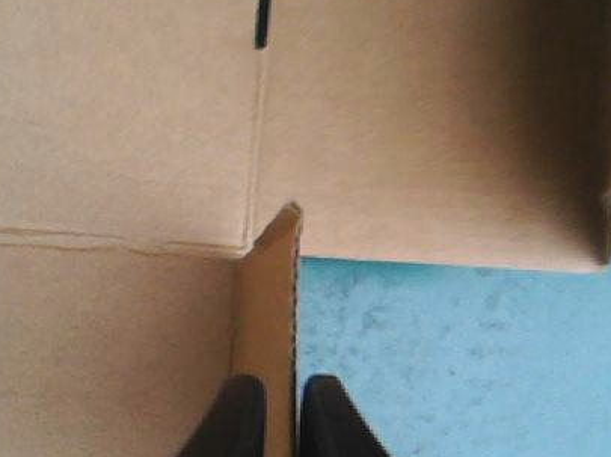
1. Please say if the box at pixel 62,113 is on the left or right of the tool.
left
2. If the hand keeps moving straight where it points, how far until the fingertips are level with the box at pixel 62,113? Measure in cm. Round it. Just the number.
11
